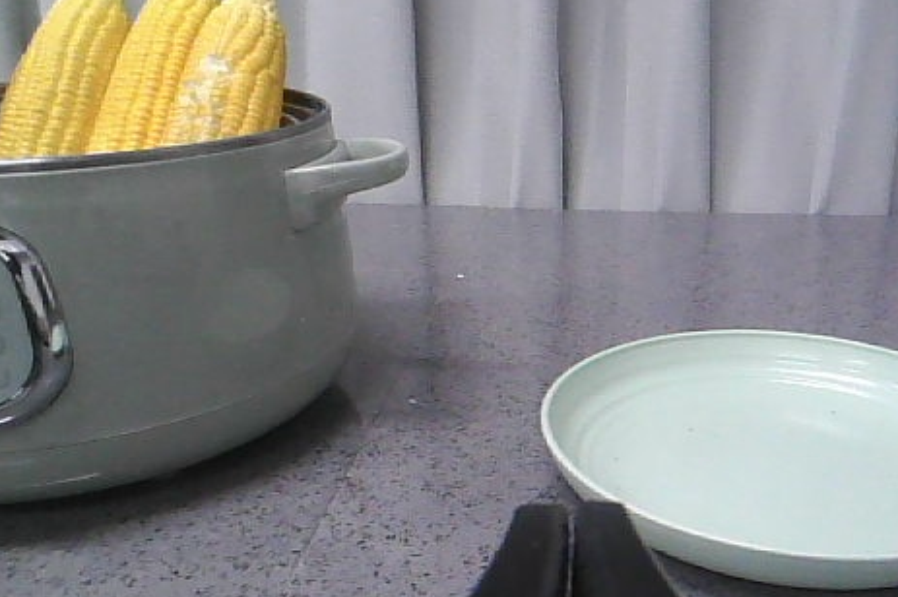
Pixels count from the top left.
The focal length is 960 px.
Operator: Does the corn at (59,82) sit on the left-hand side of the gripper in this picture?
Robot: Yes.
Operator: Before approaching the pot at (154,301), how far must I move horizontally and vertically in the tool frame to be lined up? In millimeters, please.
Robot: 145 mm left, then 41 mm down.
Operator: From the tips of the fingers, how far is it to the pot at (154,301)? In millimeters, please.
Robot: 270 mm.
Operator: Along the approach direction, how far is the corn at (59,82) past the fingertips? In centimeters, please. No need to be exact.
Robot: 38 cm.
